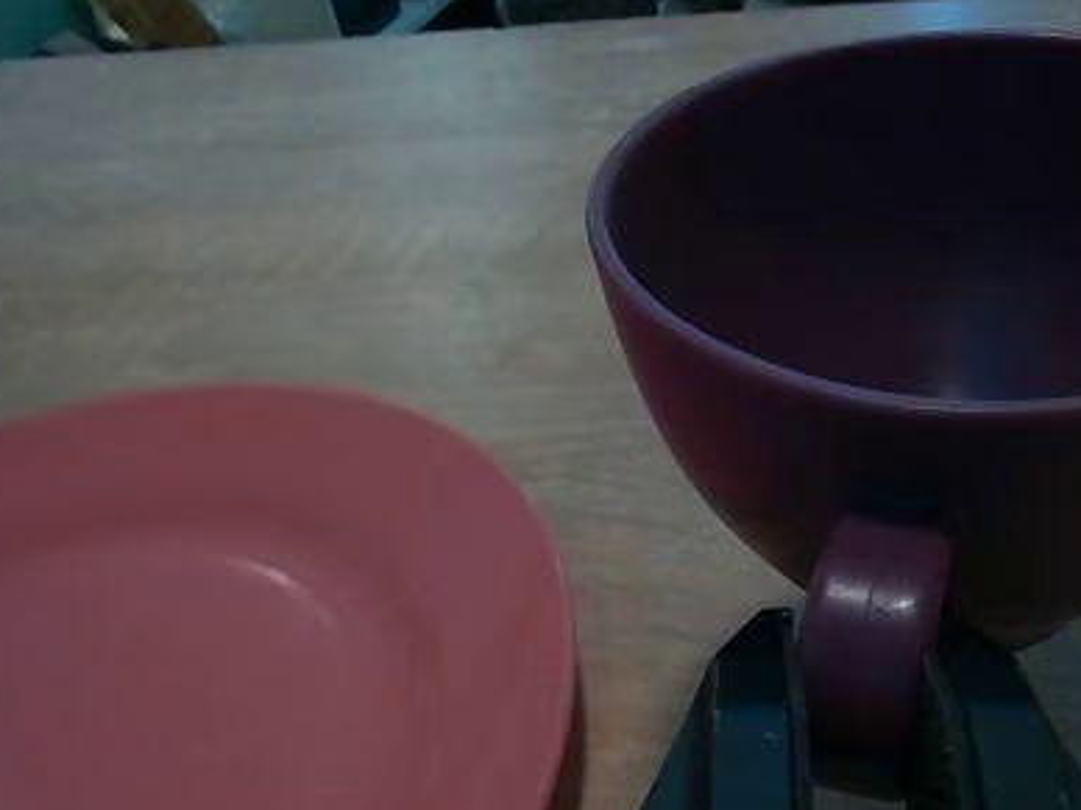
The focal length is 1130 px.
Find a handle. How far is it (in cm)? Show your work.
Position in the image: (873, 608)
Edge pixels: (841, 786), (889, 523)
Apparent size = √((889 − 841)² + (786 − 523)²) = 267 px
True size ≈ 2.3 cm
Depth = focal length × true size / apparent size = 1130 × 2.3 / 267 = 9.7 cm
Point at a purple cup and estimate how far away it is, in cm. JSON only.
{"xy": [984, 313], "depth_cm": 17.0}
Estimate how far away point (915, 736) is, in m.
0.09
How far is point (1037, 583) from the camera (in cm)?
10.8
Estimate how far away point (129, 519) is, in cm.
23.4
